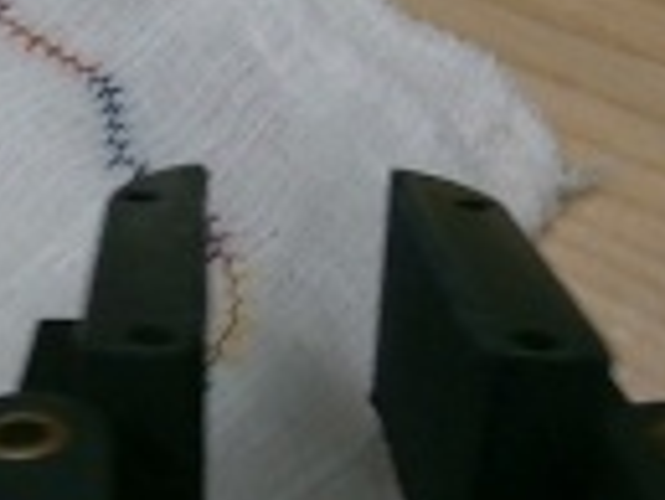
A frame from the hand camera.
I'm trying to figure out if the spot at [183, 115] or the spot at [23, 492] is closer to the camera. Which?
The spot at [23, 492]
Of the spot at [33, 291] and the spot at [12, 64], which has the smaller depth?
The spot at [33, 291]
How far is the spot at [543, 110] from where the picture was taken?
14.9 centimetres
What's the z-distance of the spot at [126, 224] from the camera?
8.9 centimetres
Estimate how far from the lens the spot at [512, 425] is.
7.4 centimetres
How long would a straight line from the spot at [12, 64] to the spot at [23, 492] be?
9.2 centimetres
